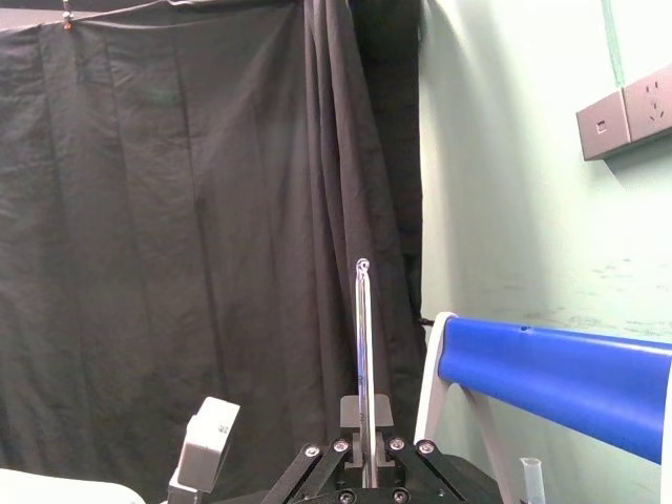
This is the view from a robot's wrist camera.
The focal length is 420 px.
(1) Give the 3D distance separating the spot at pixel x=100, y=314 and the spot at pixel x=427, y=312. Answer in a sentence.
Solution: My estimate is 99 centimeters.
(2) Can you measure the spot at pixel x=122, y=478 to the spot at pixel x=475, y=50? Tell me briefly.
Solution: 142 centimeters
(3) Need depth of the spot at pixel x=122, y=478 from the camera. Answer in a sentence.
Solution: It's 110 centimeters away.
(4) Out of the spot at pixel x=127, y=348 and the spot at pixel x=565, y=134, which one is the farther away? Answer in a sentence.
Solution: The spot at pixel x=127, y=348 is further.
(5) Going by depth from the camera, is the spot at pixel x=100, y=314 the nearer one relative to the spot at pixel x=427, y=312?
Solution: yes
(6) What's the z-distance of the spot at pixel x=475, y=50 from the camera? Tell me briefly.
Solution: Depth: 99 centimeters.
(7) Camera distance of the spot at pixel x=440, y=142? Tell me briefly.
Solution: 119 centimeters, roughly.
